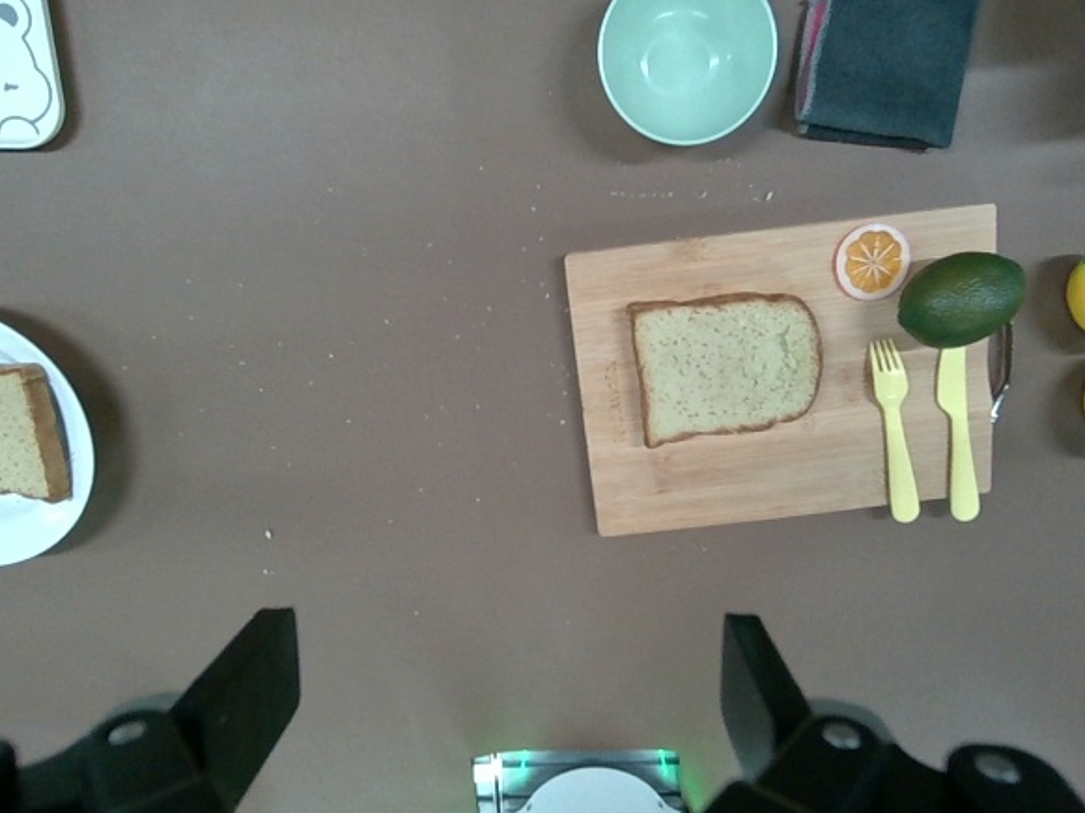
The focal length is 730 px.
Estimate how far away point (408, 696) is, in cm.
66.9
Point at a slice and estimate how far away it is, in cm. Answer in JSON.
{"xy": [729, 363], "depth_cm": 55.5}
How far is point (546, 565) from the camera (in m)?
0.63
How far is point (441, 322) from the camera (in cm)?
58.3
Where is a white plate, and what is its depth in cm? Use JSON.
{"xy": [6, 527], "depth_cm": 60.6}
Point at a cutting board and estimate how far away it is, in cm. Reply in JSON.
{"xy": [818, 462], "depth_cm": 59.1}
